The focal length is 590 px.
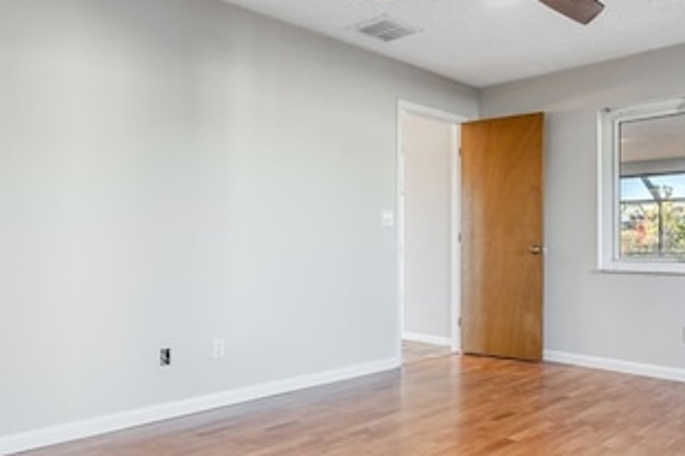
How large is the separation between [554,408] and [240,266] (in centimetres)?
218

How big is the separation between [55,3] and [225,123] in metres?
1.05

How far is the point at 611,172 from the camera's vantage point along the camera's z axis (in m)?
4.65

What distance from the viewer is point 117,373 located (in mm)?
3382

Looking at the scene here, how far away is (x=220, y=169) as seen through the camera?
12.5ft

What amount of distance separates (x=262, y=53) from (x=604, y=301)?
3.21m

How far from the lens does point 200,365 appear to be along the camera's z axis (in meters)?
3.71

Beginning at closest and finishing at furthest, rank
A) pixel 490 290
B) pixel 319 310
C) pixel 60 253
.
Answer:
pixel 60 253, pixel 319 310, pixel 490 290

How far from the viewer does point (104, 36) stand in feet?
11.1

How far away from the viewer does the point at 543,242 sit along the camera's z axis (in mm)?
4955

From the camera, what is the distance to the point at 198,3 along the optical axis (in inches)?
148

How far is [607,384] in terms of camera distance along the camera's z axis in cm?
401

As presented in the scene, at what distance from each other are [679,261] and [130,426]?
3892mm

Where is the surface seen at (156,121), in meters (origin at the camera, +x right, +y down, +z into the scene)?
(-1.03, -0.60, 3.56)

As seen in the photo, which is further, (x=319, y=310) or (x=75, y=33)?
(x=319, y=310)

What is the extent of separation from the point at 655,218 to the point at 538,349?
4.77 feet

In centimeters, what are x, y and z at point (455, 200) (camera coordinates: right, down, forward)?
(113, -26, 566)

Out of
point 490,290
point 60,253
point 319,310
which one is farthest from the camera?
point 490,290

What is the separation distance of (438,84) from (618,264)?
220 centimetres

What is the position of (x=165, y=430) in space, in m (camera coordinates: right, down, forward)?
(-0.93, 1.11, 3.33)

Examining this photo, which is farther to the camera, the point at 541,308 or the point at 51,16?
the point at 541,308

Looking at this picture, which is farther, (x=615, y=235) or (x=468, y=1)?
(x=615, y=235)

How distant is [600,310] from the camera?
4.56 m
